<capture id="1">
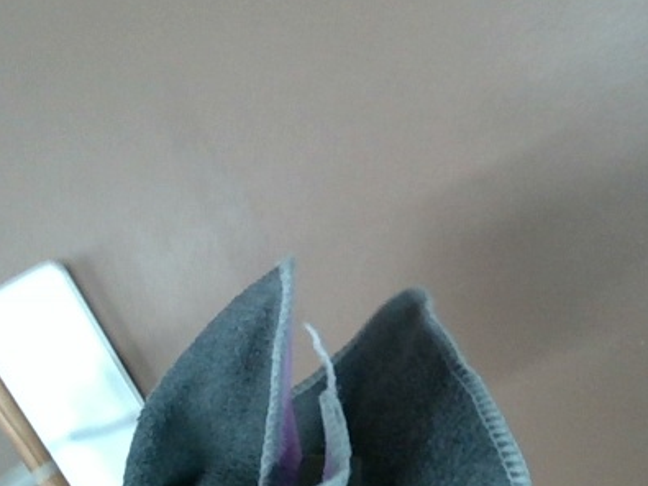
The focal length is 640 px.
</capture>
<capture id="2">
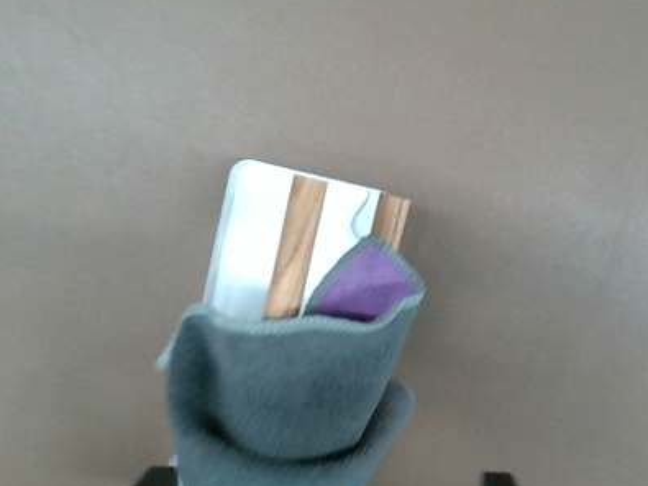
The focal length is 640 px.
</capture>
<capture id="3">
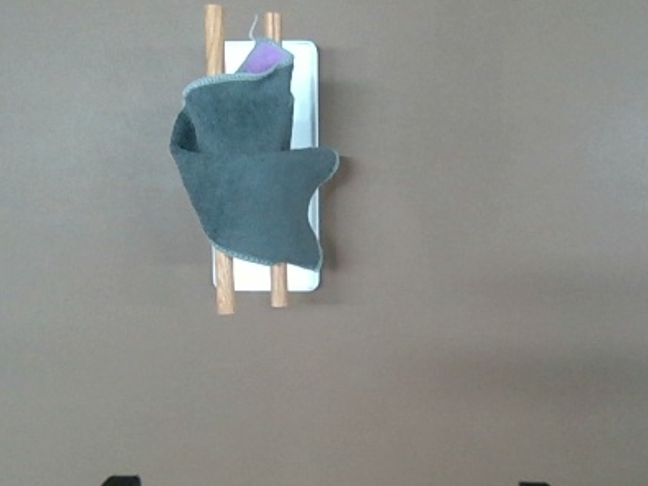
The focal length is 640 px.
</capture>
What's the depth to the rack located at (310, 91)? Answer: 624 mm
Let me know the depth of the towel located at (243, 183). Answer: 498 mm
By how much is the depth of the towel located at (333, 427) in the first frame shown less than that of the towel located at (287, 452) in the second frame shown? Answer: 99 mm
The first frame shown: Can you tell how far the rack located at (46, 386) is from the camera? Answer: 493 mm
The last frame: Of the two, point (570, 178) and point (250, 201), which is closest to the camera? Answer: point (250, 201)
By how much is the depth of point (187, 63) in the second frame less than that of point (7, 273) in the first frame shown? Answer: 115 mm
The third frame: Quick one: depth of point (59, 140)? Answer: 657 mm
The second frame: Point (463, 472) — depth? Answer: 422 mm
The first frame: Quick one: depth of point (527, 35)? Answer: 430 mm
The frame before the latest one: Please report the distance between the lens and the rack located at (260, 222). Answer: 385 mm
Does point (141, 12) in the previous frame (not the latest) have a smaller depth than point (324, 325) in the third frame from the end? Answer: yes
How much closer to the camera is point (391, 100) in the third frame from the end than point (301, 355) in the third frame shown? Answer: 202 mm
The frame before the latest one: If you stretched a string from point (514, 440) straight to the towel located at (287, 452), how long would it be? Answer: 221 mm
